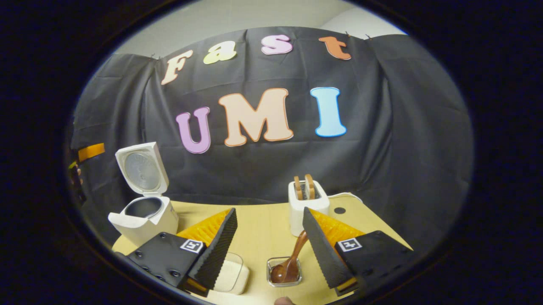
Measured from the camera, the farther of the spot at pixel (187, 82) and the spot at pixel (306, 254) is the spot at pixel (187, 82).
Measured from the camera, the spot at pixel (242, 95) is 66.6 cm away.
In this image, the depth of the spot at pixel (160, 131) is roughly 67.2 cm.
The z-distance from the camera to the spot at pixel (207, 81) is 64.2 cm.
